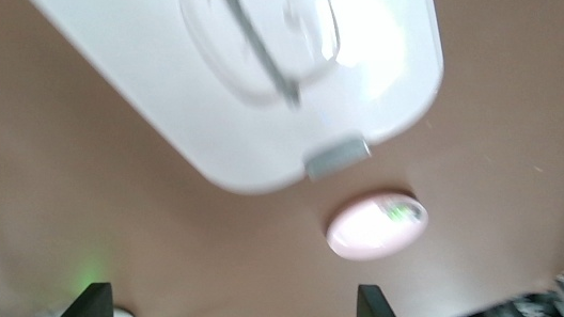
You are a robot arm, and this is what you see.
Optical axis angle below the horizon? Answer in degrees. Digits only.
43
